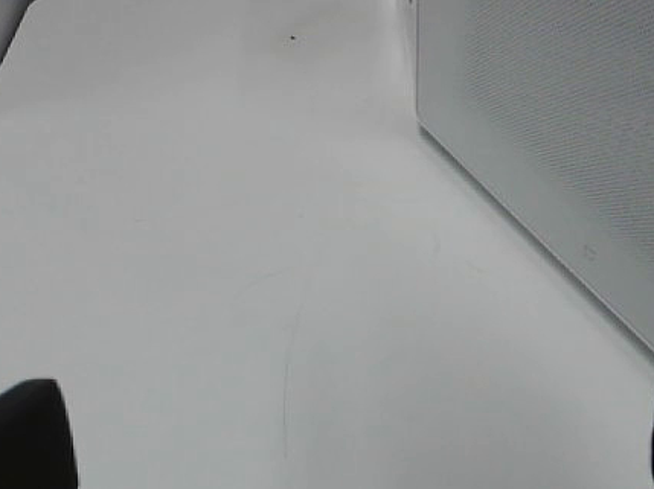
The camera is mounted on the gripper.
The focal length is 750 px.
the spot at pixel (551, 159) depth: 414 millimeters
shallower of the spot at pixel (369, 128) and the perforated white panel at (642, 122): the perforated white panel at (642, 122)
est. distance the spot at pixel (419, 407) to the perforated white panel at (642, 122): 181 millimeters
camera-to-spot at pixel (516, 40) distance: 399 millimeters
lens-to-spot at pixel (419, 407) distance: 399 millimeters
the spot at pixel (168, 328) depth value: 452 millimeters
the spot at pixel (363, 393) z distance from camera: 408 millimeters
